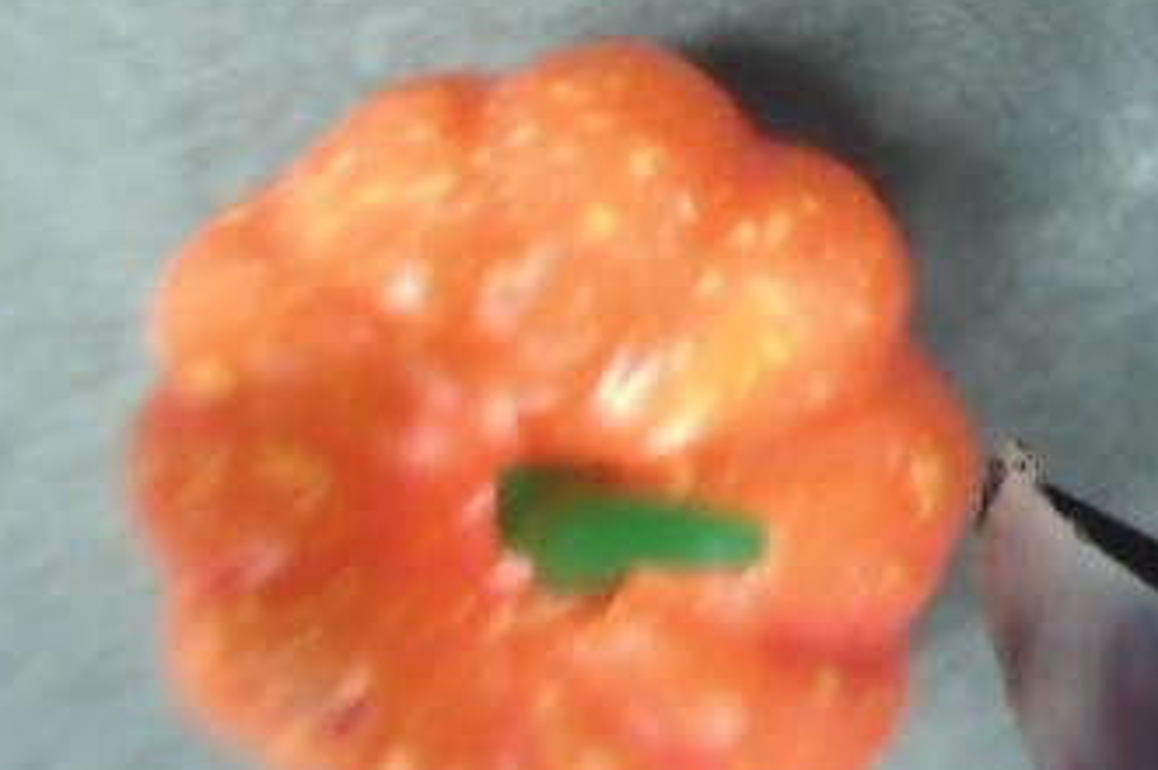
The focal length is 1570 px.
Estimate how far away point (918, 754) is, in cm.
18.4
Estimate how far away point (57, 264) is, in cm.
20.4
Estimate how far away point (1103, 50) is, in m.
0.183
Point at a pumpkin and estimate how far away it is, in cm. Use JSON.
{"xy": [554, 460], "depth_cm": 14.1}
